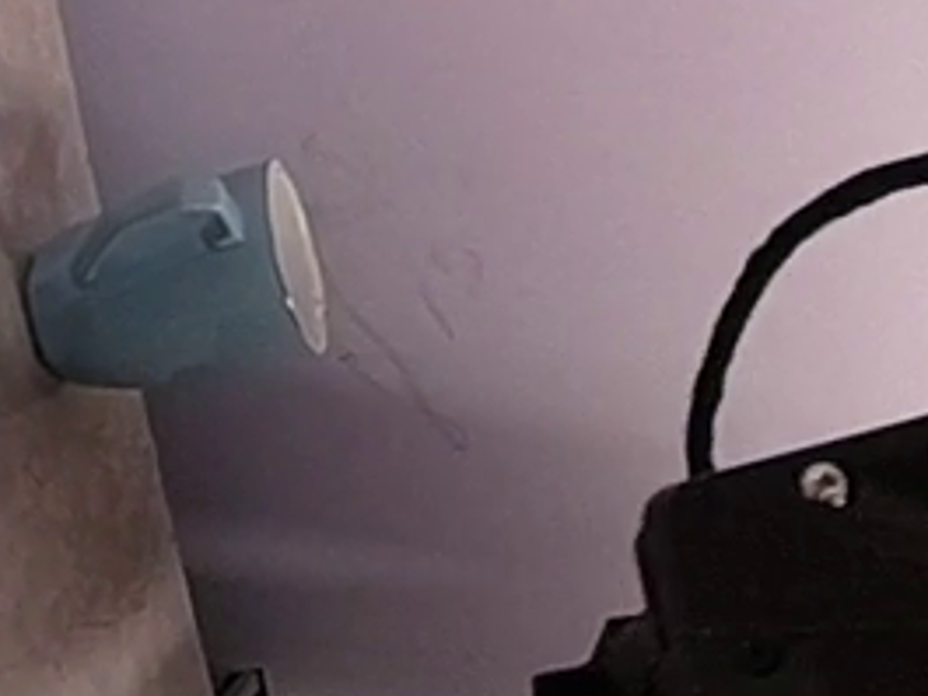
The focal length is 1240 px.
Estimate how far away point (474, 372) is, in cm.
68.3
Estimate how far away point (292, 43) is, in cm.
68.0
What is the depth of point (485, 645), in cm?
70.0
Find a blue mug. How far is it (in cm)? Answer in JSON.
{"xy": [197, 274], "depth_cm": 47.2}
